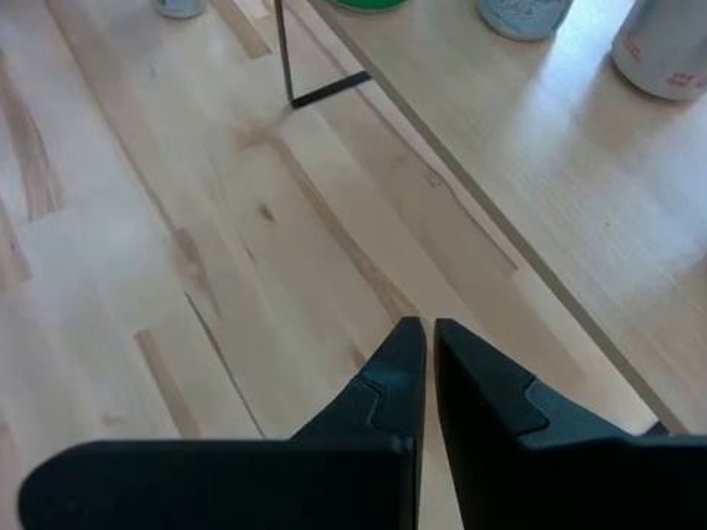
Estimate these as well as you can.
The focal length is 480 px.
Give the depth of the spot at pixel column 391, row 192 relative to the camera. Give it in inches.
16.2
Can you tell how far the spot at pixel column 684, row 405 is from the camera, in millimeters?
193
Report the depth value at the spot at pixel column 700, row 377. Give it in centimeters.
19.8
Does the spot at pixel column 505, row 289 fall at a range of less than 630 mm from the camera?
Yes
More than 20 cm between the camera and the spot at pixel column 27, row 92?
Yes
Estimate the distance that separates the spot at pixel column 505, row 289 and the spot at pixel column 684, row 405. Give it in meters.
0.186
